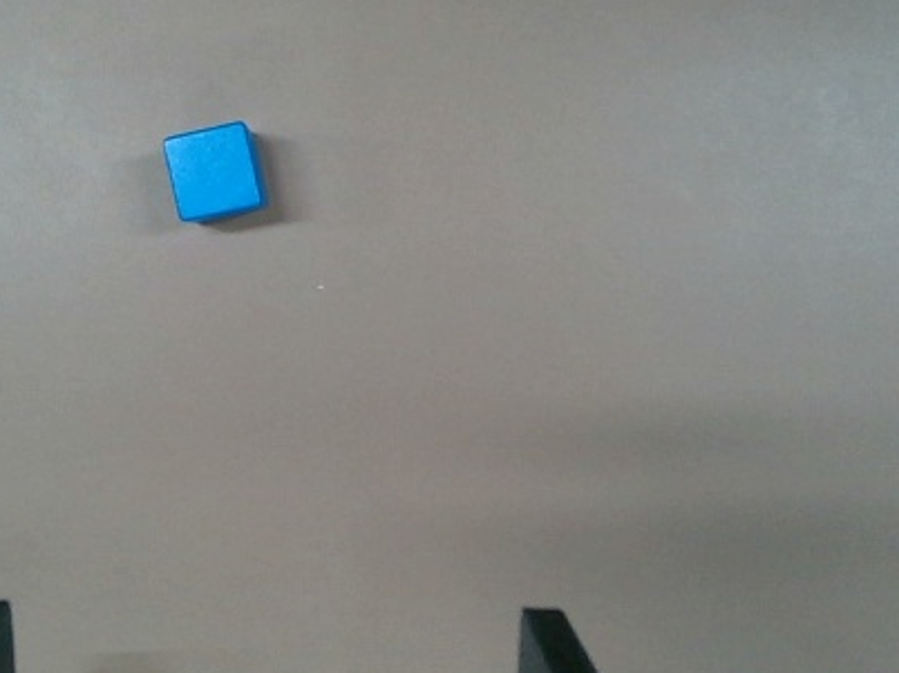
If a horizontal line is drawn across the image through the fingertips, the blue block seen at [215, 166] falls above it.
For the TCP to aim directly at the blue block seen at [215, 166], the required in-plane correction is 5.3 cm to the left and 10.5 cm up.
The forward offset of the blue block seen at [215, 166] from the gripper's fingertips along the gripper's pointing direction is 34.8 cm.
